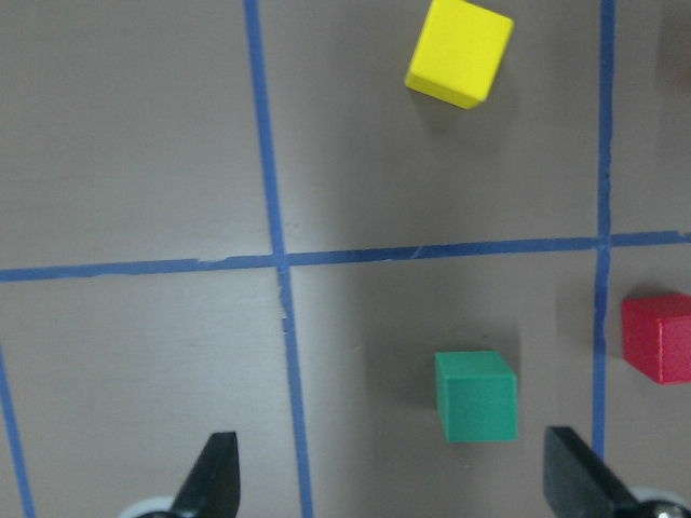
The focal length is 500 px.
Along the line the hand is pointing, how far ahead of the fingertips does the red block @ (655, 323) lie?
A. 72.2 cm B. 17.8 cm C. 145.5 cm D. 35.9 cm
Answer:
B
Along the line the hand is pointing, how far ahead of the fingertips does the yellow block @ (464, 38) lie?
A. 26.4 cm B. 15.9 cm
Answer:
B
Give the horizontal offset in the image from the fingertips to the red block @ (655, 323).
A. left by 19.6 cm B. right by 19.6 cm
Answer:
B
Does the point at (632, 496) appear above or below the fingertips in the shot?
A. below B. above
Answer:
A
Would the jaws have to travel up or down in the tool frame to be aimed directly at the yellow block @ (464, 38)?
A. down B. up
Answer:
B
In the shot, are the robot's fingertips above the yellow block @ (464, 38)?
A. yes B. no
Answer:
B
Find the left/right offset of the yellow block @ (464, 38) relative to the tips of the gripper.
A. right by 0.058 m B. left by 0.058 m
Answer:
A
